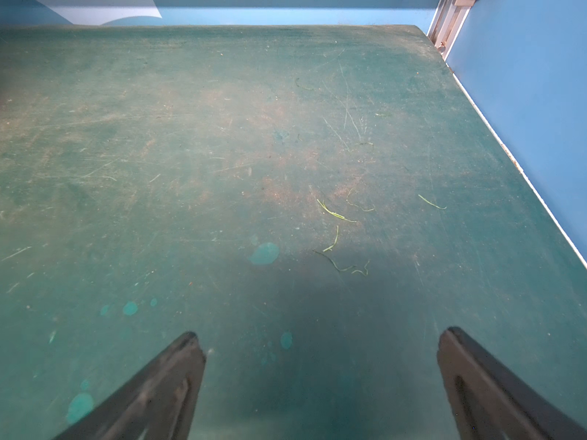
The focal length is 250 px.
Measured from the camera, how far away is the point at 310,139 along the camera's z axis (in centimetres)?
24.0

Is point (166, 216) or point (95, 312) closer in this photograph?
point (95, 312)

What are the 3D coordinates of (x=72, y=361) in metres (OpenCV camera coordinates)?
(-0.124, 0.074, 0.155)

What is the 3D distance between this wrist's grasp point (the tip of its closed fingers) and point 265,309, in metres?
0.08

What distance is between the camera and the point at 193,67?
29.5cm

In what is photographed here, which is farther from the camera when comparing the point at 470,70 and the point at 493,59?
the point at 470,70

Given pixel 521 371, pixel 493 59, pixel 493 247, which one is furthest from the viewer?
pixel 493 59

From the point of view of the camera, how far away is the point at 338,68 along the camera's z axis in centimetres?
29.9

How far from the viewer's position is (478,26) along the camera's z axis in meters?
0.30

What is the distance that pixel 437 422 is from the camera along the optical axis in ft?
0.45

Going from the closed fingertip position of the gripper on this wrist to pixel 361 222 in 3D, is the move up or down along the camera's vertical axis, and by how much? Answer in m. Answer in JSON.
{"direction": "up", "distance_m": 0.044}

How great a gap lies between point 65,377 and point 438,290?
0.761ft

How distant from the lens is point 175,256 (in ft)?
0.60

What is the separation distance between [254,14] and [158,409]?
0.41 meters

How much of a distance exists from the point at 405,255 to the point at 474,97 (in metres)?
0.28

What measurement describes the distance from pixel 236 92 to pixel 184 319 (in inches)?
8.67

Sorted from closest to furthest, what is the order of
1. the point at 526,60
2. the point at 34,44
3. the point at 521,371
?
the point at 521,371, the point at 526,60, the point at 34,44

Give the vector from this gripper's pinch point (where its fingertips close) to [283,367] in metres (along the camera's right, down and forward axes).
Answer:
(-0.019, 0.035, 0.055)

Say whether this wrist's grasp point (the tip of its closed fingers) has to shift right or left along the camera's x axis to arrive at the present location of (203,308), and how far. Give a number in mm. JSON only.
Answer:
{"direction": "left", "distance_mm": 70}

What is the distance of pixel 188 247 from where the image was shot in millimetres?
188

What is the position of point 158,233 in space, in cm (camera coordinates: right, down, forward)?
(-9.9, 0.9, 19.3)

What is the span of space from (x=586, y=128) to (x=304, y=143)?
254 millimetres

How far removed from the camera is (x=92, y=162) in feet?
0.74

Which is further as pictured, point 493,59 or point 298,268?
point 493,59

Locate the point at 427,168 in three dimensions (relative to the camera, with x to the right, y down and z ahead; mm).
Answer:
(129, -47, 224)

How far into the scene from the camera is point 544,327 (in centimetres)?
15.8

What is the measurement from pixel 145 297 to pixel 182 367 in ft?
0.32
